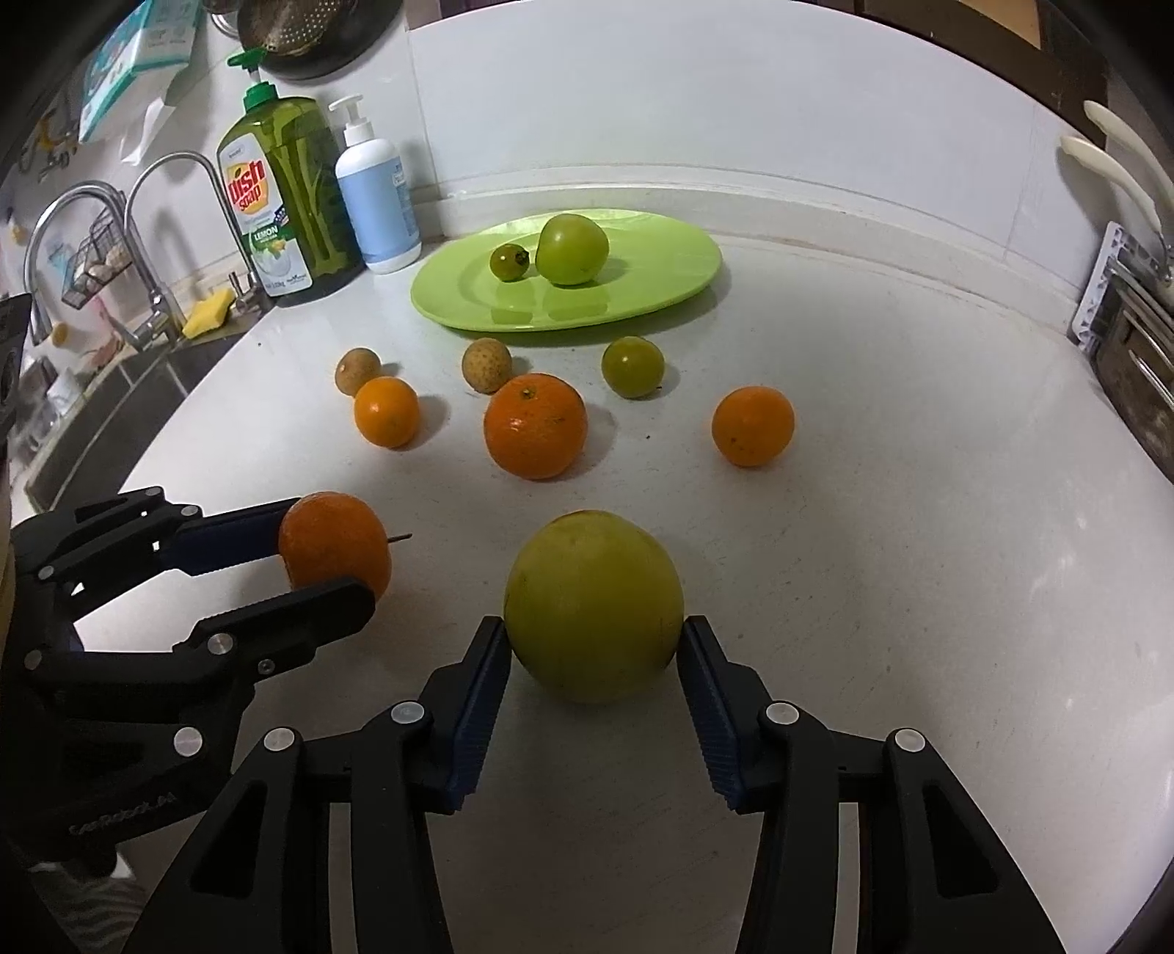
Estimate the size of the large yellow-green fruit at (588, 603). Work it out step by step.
Actual size ≈ 4.8 cm
Edge pixels: (525, 544), (662, 672)
Size in pixels = √((662 - 525)² + (672 - 544)²) = 187 px
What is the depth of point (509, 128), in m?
0.305
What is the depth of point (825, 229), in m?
0.313
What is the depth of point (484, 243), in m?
0.328
